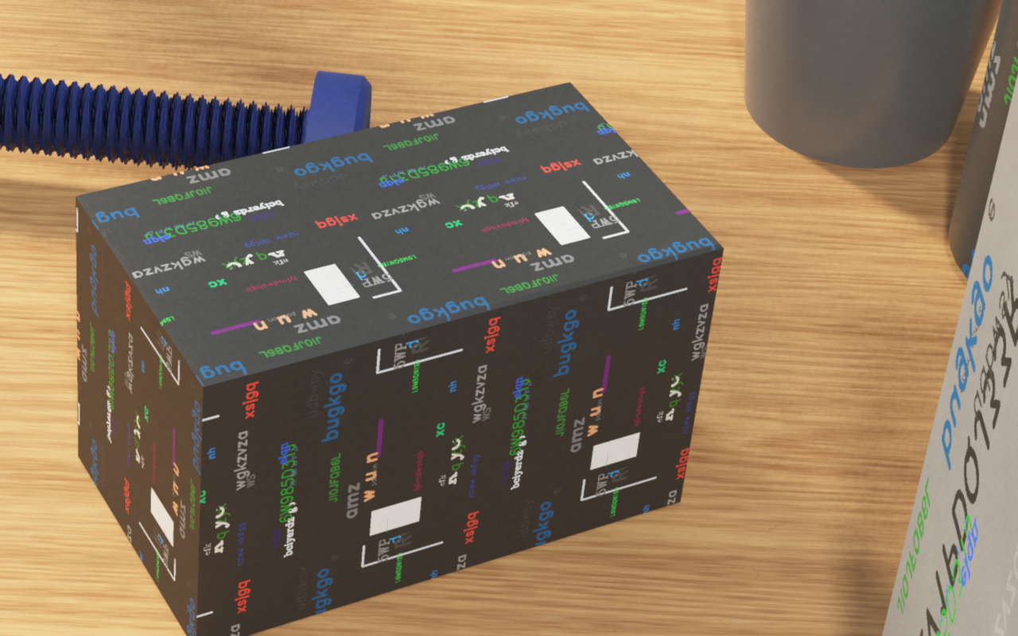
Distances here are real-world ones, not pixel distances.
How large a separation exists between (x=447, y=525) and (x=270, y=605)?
4.2 centimetres

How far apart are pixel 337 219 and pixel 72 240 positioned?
12.9 cm

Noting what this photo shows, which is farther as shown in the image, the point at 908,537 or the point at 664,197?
the point at 664,197

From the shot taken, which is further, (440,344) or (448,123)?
(448,123)

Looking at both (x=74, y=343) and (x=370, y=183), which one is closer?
(x=370, y=183)

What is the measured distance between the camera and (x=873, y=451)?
660 millimetres

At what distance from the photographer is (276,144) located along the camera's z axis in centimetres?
69.6

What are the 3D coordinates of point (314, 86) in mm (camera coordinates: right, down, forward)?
(-48, -57, 690)

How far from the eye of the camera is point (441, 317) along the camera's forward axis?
0.566 meters

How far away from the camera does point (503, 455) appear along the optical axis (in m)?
0.599

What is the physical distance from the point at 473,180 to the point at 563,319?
0.041 metres

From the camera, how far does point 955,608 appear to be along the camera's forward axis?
0.479m

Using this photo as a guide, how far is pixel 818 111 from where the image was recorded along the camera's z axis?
0.740 meters

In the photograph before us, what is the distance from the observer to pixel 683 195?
0.733 m

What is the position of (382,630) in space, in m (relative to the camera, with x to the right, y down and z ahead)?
(-0.027, 0.067, 0.600)

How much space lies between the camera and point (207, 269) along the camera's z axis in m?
0.571

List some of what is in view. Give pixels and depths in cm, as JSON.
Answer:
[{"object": "bolt", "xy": [170, 122], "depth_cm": 69.4}]

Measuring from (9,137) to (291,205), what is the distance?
13.5cm
